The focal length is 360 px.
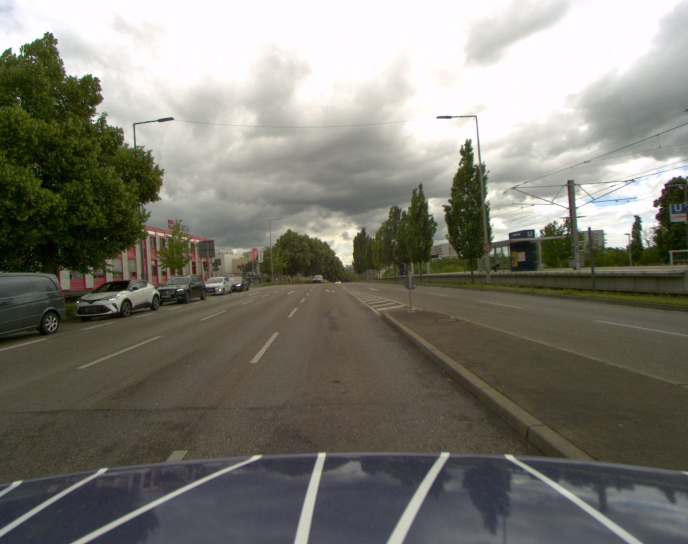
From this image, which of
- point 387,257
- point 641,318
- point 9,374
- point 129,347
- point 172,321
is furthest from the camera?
point 387,257

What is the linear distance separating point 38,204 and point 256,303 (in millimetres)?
10554

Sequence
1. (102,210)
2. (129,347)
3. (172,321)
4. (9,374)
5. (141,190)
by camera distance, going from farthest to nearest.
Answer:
(141,190), (102,210), (172,321), (129,347), (9,374)

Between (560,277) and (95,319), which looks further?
(560,277)

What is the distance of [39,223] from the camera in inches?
515

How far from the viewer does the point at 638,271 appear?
2018cm

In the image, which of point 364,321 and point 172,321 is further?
point 172,321

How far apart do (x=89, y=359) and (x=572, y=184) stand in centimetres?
2994

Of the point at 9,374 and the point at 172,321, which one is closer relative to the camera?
the point at 9,374

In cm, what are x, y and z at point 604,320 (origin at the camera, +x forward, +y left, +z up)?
(1047, -713, -134)

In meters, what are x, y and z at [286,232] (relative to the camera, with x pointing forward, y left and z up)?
(76.30, 12.25, 8.35)

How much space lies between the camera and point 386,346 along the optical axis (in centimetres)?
779

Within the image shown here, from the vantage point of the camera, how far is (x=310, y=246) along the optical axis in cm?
7723

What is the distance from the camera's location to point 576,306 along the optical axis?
44.8 feet

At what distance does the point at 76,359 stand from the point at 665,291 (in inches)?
943

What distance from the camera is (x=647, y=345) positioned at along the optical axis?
7387mm

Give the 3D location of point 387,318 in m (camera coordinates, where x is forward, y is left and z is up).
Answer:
(10.98, -1.25, -1.38)

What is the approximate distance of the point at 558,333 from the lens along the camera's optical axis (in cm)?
881

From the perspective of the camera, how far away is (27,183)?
11.6 m

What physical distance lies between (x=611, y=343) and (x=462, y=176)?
20780 millimetres

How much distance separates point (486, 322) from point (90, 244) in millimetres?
16439

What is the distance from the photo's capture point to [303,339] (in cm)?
876

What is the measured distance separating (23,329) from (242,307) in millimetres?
8966
